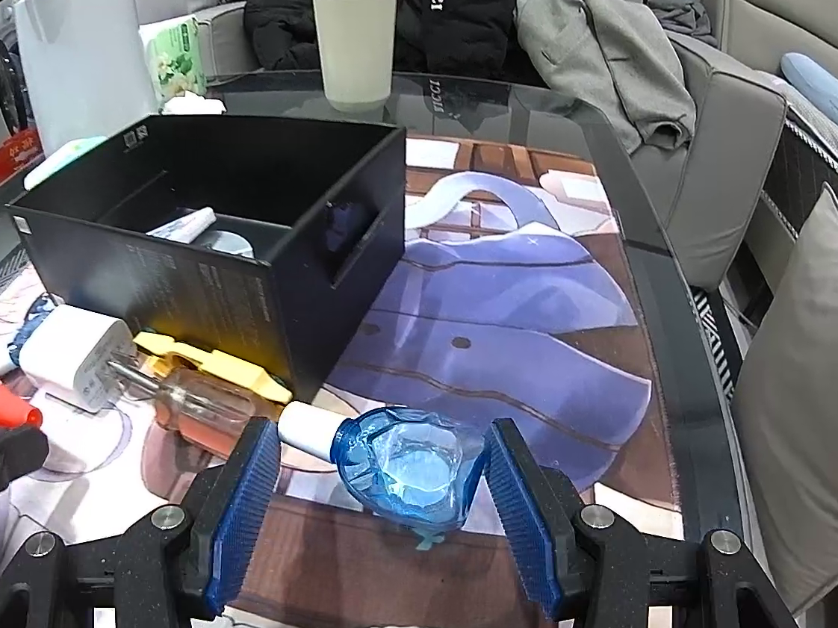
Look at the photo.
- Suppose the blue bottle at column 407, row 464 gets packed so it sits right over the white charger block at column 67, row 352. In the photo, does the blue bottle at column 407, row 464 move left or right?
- Left
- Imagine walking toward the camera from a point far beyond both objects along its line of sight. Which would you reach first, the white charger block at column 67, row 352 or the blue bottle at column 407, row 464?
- The white charger block
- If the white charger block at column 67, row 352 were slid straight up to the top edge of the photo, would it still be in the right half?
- No
